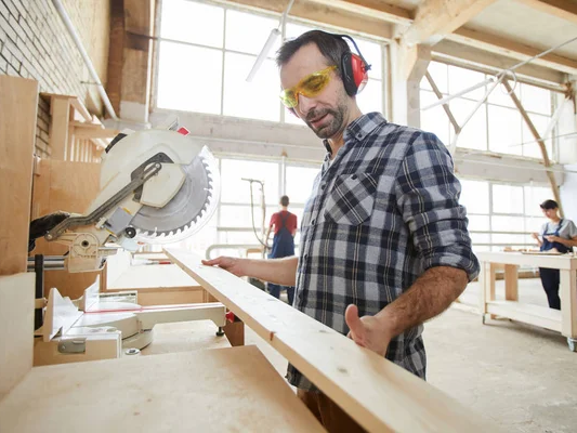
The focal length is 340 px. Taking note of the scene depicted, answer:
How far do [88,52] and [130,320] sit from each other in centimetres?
356

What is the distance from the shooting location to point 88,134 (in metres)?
3.40

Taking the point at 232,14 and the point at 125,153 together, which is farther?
the point at 232,14

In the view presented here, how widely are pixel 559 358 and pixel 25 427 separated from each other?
3.72m

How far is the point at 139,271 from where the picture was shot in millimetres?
3166

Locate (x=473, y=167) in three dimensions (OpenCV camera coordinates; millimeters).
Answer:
(4472, -1189, 8213)

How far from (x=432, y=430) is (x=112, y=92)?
5.88 meters

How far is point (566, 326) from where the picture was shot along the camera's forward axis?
10.2 feet

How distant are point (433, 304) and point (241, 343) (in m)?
1.24

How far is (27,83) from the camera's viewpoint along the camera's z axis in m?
0.77

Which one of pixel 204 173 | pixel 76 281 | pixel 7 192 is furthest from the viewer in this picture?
pixel 76 281

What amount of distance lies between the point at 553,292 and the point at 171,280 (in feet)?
13.7

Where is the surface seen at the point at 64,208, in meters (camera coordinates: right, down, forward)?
(-1.37, -0.05, 2.14)

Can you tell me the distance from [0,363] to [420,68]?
685 centimetres

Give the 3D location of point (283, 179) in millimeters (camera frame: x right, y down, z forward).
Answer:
(-102, -724, 6672)

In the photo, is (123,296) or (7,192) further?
(123,296)

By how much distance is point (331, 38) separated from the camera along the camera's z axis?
111 cm

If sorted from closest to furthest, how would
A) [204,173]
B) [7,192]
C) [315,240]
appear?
[7,192]
[315,240]
[204,173]

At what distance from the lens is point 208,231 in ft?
20.9

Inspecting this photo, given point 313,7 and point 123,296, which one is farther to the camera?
point 313,7

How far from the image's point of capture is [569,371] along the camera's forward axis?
2.62 metres

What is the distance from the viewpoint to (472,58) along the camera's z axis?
7.72m

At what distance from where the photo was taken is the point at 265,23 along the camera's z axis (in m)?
6.70
